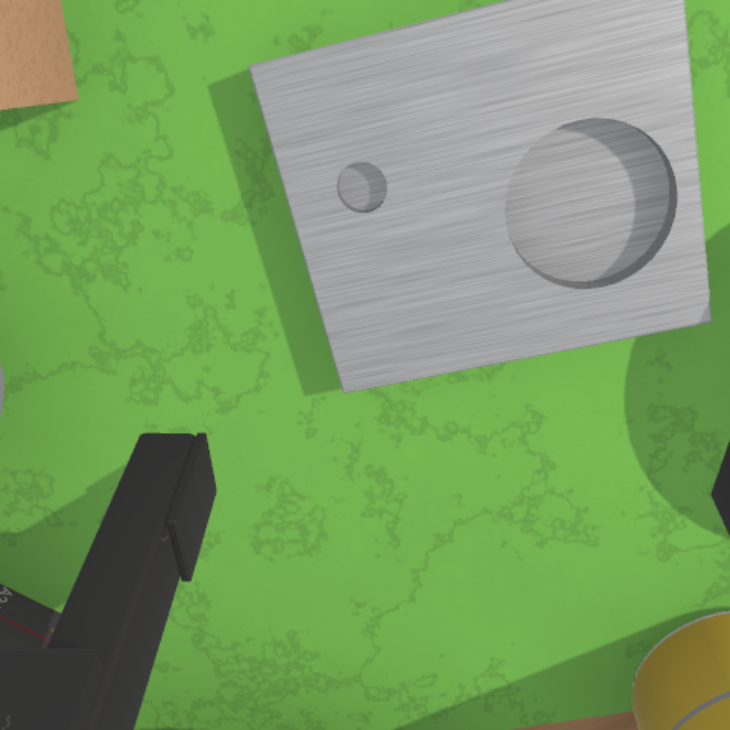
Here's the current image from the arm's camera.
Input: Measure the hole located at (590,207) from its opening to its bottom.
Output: 0.7 centimetres
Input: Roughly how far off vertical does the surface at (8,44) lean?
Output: 0 degrees
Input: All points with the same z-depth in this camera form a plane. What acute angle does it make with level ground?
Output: 23 degrees
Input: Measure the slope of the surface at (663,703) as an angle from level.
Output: 90 degrees
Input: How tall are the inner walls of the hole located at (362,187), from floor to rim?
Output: 0.4 centimetres
